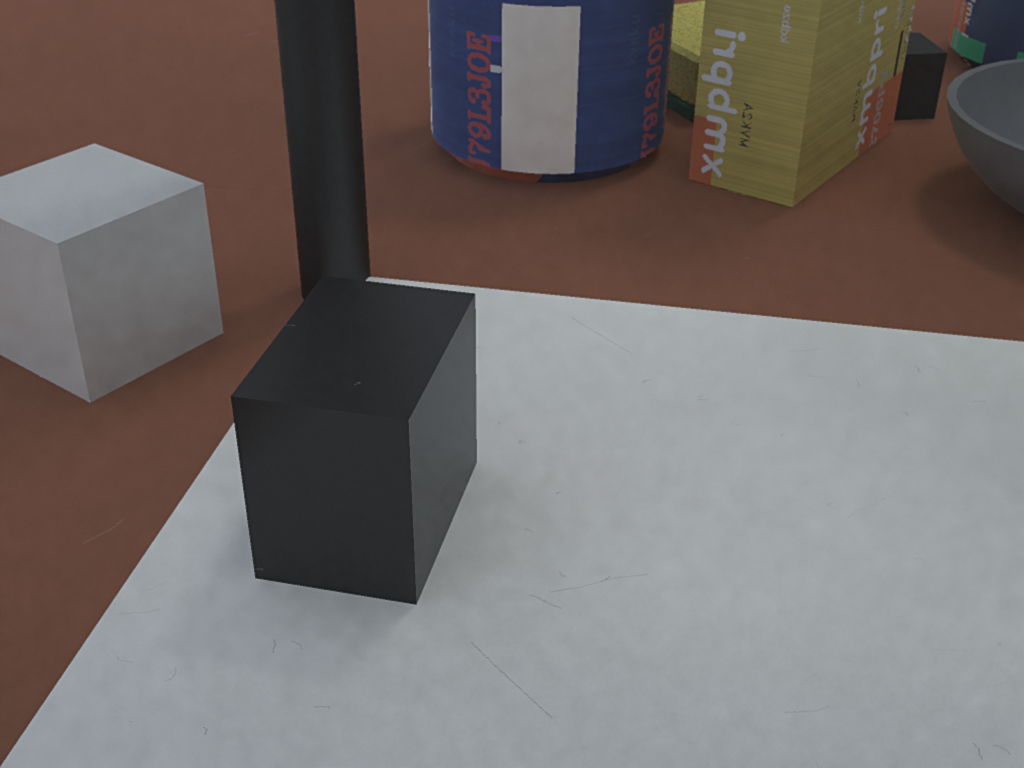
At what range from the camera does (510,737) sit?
21.8 centimetres

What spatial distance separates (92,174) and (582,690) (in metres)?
0.195

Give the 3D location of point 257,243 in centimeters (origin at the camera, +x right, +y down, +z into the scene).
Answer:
(-8.1, -4.5, 39.6)

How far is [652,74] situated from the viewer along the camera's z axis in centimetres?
43.0

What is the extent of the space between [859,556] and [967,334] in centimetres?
11.8

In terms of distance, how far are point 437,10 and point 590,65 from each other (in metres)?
0.058

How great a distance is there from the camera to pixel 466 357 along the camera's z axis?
0.861 ft

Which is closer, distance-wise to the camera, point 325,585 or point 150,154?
point 325,585

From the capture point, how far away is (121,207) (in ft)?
1.021

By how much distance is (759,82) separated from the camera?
0.408m

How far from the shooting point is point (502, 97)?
16.52 inches

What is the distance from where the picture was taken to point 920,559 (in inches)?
10.22

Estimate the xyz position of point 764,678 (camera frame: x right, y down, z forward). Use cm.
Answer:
(4.7, 5.5, 23.1)

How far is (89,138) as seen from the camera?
47.1cm

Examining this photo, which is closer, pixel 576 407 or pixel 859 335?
pixel 576 407

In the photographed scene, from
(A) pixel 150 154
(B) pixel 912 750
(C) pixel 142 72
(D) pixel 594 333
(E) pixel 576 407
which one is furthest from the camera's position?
(C) pixel 142 72

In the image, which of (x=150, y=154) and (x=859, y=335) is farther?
(x=150, y=154)

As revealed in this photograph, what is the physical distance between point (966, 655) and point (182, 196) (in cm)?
21.5

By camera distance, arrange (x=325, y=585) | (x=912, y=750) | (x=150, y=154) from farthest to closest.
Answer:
(x=150, y=154) → (x=325, y=585) → (x=912, y=750)

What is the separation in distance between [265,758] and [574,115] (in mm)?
266

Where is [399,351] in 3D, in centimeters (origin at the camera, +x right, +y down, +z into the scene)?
(-2.2, -0.6, 24.3)

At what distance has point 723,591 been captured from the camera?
251 mm

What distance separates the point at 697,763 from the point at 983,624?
70mm
